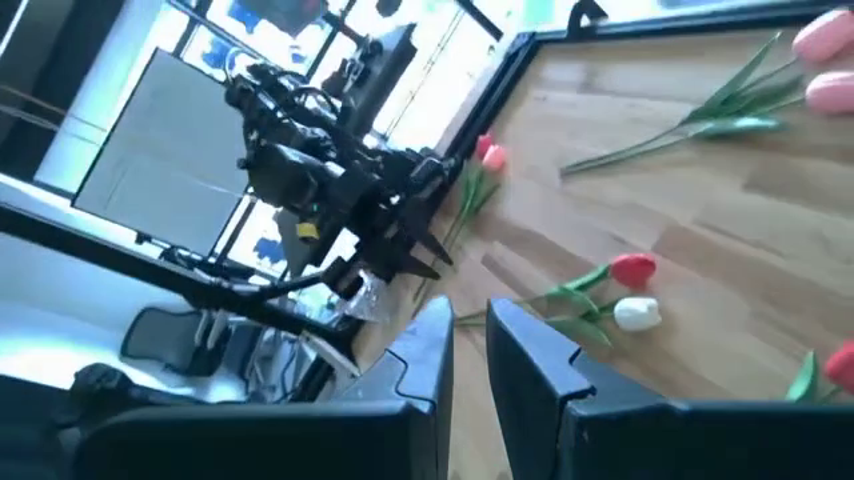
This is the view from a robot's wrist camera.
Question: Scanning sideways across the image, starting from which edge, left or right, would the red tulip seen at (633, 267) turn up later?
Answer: left

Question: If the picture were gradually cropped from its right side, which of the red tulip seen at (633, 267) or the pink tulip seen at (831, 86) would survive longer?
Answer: the red tulip

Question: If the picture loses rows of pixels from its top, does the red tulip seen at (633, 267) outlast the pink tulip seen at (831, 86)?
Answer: yes

